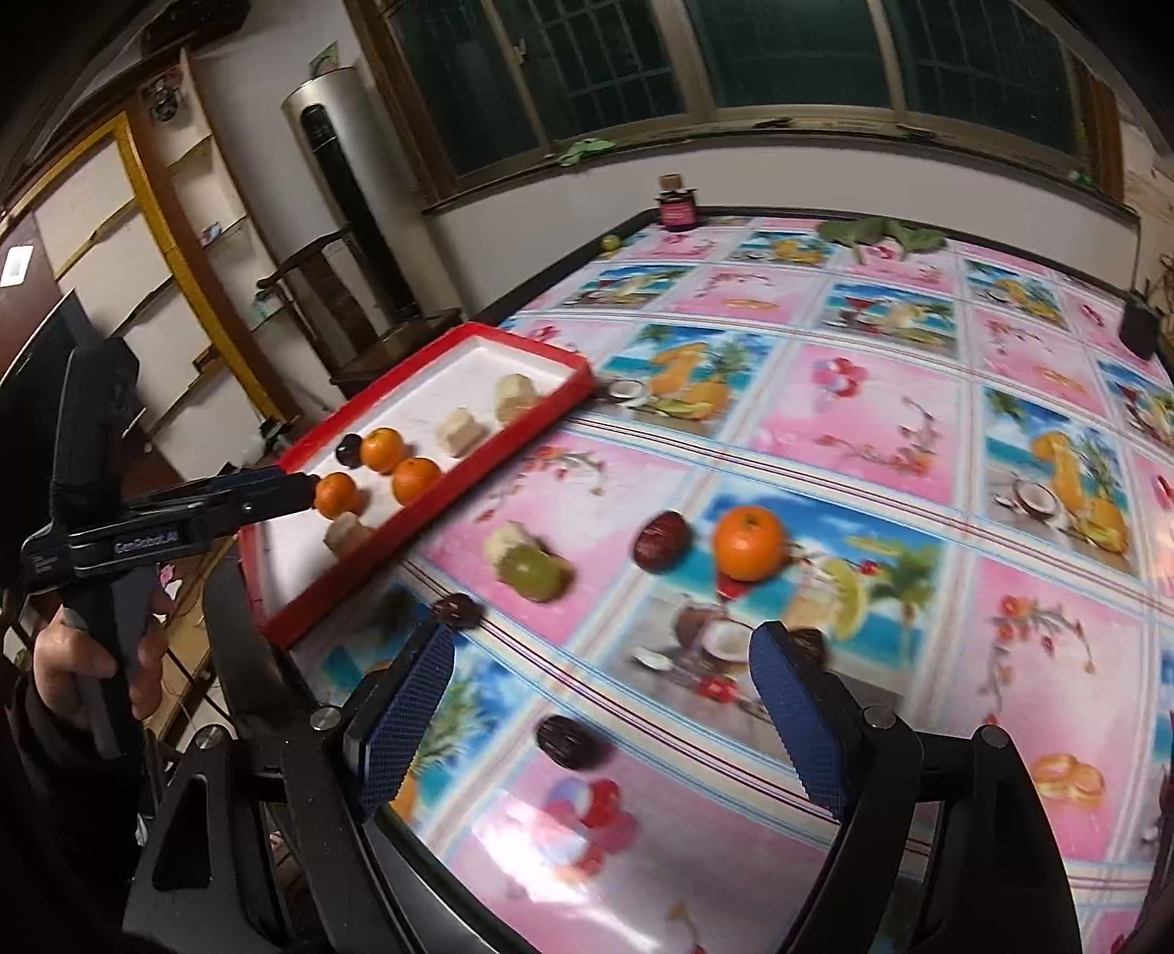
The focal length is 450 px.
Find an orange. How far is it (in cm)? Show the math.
Location: (749, 544)
Edge pixels: (749, 505), (749, 584)
Span in the image = 584 - 505 = 79 px
True span ≈ 3.5 cm
Distance = focal length * true span / span in the image = 450 * 3.5 / 79 = 19.9 cm
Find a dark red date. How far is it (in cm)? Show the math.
Location: (659, 542)
Edge pixels: (639, 566), (685, 520)
Span in the image = sqrt((685 - 639)^2 + (566 - 520)^2) = 65 px
True span ≈ 3.1 cm
Distance = focal length * true span / span in the image = 450 * 3.1 / 65 = 21.5 cm
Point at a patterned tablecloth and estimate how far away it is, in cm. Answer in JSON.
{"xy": [866, 410], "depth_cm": 24.5}
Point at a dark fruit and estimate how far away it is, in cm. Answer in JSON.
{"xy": [569, 742], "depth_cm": 15.6}
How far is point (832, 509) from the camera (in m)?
0.208
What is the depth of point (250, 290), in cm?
136.4
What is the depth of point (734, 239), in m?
0.509
